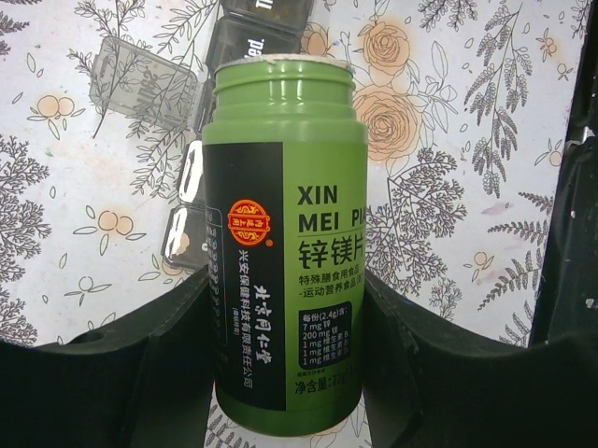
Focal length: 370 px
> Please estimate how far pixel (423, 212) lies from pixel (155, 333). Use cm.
15.6cm
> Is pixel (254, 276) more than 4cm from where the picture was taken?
Yes
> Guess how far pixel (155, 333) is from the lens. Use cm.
7.8cm
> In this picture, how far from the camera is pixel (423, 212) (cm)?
19.5cm
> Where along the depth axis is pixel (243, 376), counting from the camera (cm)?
10.1cm
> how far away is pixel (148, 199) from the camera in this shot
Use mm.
177mm
